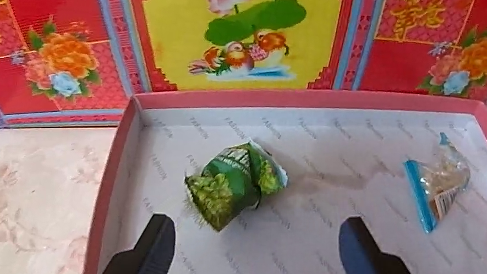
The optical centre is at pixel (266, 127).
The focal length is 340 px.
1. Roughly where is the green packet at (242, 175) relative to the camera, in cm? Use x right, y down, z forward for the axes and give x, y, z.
(-0.7, 2.3, 18.7)
